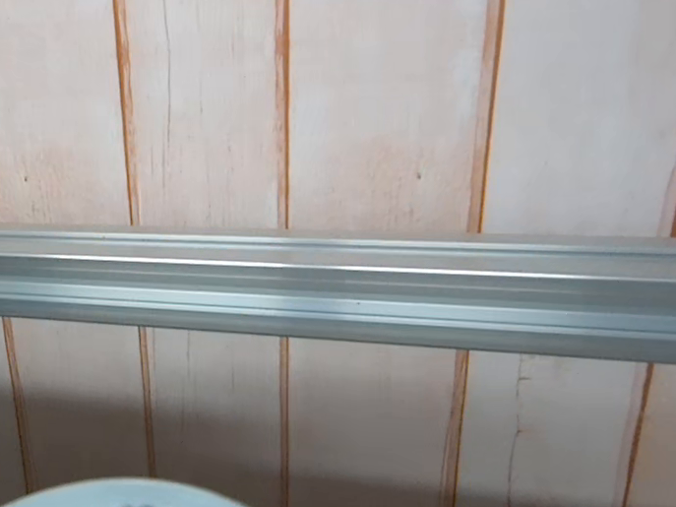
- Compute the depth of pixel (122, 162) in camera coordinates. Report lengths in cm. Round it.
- approx. 28 centimeters
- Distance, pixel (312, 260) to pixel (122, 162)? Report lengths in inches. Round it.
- approx. 4 inches
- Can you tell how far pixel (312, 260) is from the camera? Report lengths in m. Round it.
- approx. 0.27 meters
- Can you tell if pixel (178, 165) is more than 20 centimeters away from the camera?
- yes
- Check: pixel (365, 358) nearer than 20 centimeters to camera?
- no
